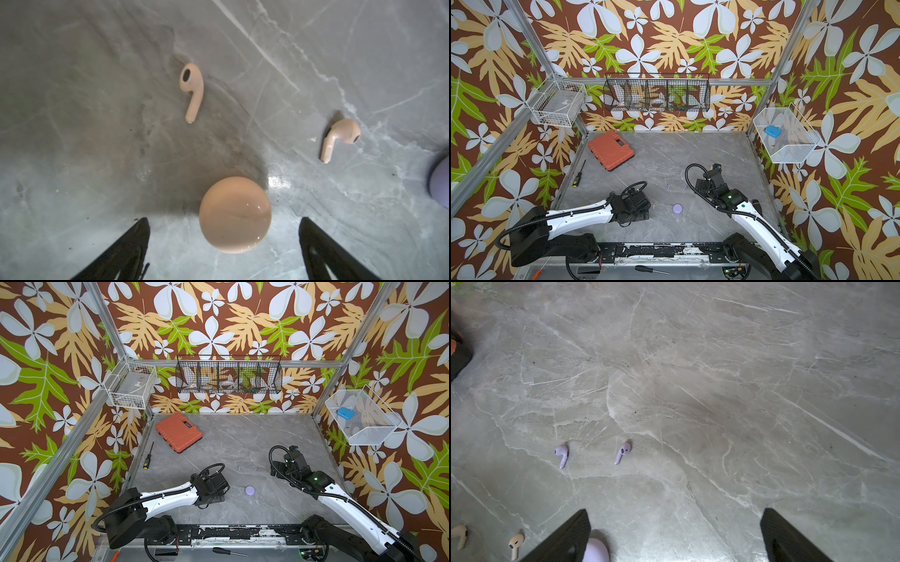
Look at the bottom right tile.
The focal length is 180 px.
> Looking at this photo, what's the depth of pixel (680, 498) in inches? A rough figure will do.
9
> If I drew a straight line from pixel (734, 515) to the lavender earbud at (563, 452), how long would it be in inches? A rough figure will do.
10
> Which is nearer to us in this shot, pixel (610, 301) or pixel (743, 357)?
pixel (743, 357)
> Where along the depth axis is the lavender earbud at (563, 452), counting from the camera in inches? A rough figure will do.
10
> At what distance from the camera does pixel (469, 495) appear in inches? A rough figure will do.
11
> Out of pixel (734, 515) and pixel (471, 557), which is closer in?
pixel (734, 515)
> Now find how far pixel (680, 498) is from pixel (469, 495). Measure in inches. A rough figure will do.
14
